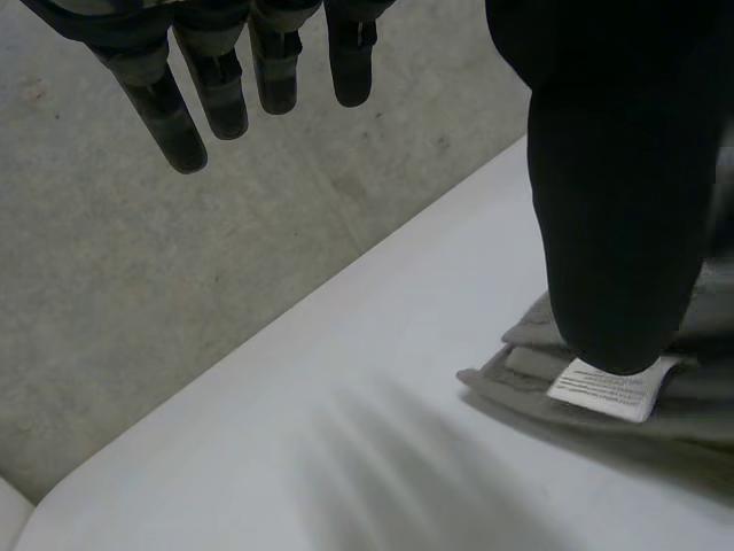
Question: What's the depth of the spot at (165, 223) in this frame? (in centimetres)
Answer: The camera sees the spot at (165, 223) at a depth of 60.6 centimetres.

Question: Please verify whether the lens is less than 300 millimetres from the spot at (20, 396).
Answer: no

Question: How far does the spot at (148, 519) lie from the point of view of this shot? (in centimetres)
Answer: The spot at (148, 519) is at a depth of 38.6 centimetres.

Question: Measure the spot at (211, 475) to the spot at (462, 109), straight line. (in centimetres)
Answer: The real-world distance between the spot at (211, 475) and the spot at (462, 109) is approximately 65.8 centimetres.

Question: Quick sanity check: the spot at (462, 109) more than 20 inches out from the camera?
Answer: yes

